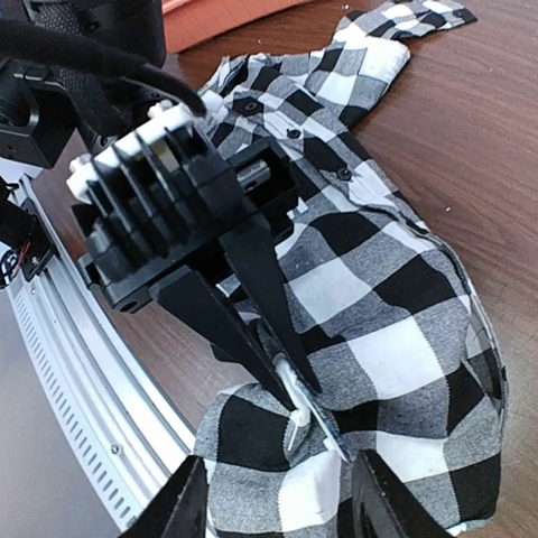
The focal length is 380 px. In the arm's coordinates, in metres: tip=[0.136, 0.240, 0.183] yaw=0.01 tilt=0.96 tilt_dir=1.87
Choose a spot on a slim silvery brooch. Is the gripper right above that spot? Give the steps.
Slim silvery brooch: pixel (305, 413)
Going straight down, the gripper lands at: (349, 460)
Error right in the picture ≈ -0.013 m
Error up in the picture ≈ 0.022 m
Picture right, in the arm's axes = (cos(yaw), sin(yaw)) = (cos(0.01), sin(0.01)) = (1.000, 0.010)
Picture up, in the arm's axes = (-sin(yaw), cos(yaw)) = (-0.010, 1.000)
Move = error right × picture right + error up × picture up = -0.013 × (1.000, 0.010) + 0.022 × (-0.010, 1.000) = (-0.013, 0.022) m
New position = tip + move = (0.136, 0.240) + (-0.013, 0.022) = (0.123, 0.262) m
Distance to move = √((-0.013)² + 0.022²) = 0.026 m
Lined up (within 0.02 m)? 0.026 ≥ 0.02, so no
